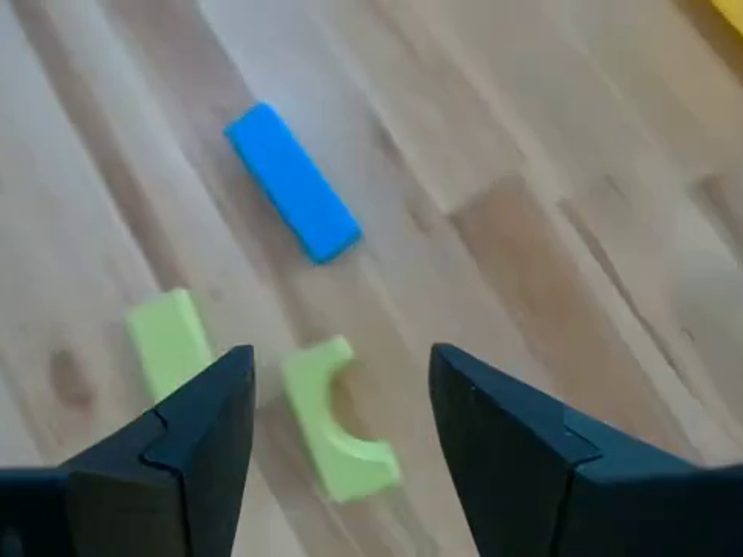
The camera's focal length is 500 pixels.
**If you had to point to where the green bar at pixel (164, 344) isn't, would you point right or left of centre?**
right

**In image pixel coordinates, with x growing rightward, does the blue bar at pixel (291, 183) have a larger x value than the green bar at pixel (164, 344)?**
yes

